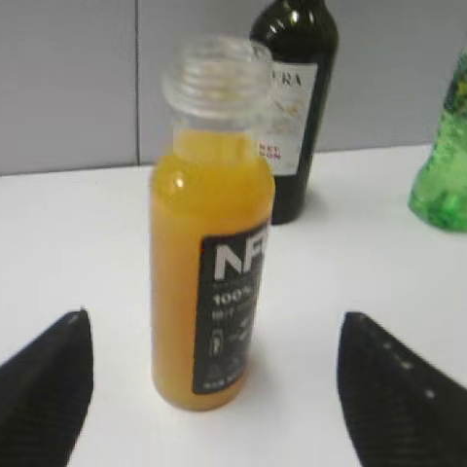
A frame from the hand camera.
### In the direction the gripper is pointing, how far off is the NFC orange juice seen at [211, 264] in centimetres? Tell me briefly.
8.1 cm forward.

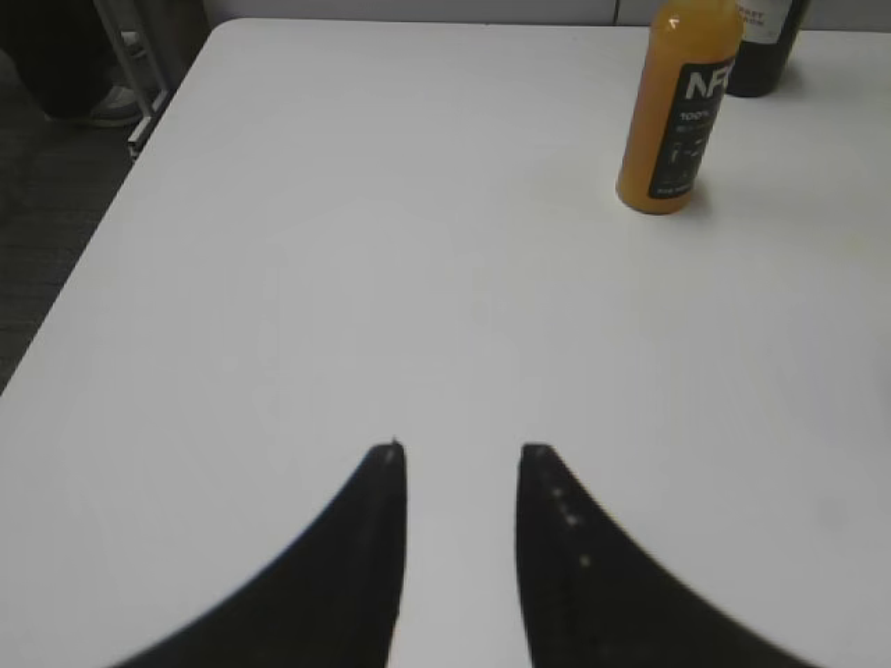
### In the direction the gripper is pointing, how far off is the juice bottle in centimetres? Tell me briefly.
35.9 cm forward.

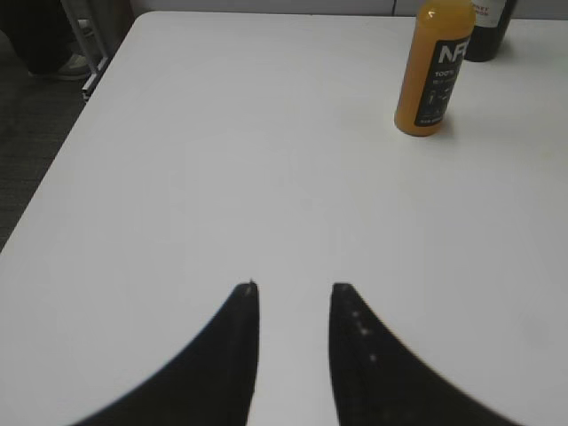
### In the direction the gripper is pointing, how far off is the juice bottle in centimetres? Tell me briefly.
35.6 cm forward.

